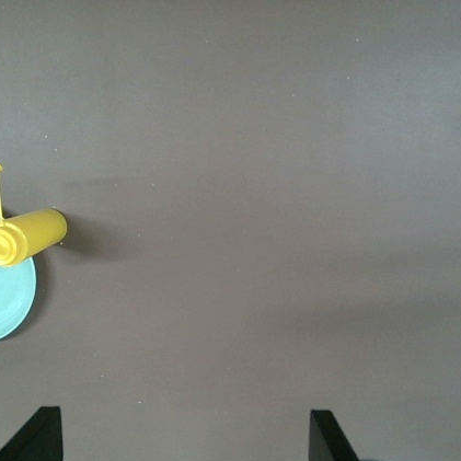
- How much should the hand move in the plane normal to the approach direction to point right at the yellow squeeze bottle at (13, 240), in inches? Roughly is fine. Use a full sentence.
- To center the yellow squeeze bottle at (13, 240) on the tool axis, the gripper moves 7 inches to the left and 2 inches up.
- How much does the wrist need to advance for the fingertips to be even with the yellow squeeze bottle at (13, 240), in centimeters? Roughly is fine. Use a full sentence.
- Measured along the approach axis, the fingertips are short of the yellow squeeze bottle at (13, 240) by 27 centimeters.
